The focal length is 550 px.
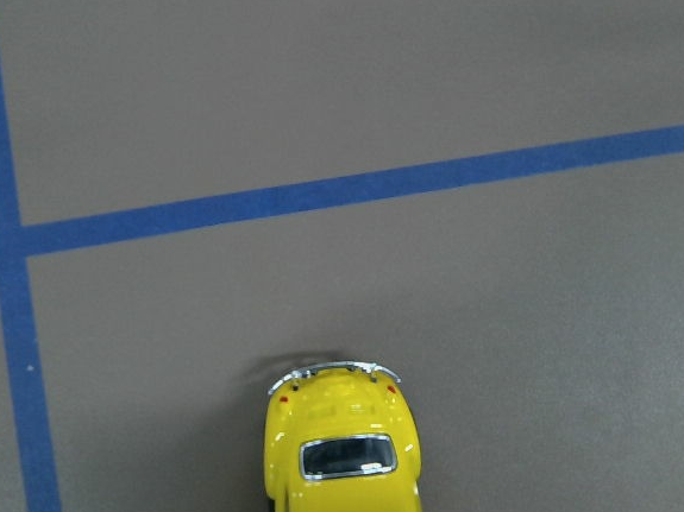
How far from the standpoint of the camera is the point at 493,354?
191 millimetres

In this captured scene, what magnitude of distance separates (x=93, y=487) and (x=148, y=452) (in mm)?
20

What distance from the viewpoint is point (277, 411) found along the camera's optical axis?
0.528 ft

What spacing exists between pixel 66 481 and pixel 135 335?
0.05m

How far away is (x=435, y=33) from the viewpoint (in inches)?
7.88

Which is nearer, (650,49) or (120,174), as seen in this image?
(120,174)

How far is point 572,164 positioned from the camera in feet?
0.66

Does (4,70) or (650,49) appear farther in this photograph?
(650,49)

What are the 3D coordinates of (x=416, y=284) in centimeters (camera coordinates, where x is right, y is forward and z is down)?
(2.6, 19.0, 1.0)

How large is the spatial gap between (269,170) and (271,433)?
8.6cm

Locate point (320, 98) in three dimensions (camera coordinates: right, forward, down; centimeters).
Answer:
(-0.8, 19.3, -5.6)

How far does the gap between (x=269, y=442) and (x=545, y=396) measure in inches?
3.82

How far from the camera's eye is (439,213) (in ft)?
0.64

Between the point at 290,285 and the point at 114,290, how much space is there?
0.191ft

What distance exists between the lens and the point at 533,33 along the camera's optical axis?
0.20m

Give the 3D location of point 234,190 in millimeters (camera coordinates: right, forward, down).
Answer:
(-37, 187, -22)

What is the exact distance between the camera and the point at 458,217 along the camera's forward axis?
19.4 cm

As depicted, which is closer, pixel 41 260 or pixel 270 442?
pixel 270 442

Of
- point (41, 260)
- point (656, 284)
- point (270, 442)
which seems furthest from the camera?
point (656, 284)

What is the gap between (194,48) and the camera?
190 millimetres

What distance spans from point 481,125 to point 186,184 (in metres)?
0.11

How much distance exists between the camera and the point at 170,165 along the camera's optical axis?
7.30 inches

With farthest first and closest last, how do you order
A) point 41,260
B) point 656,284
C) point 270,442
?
point 656,284 > point 41,260 > point 270,442
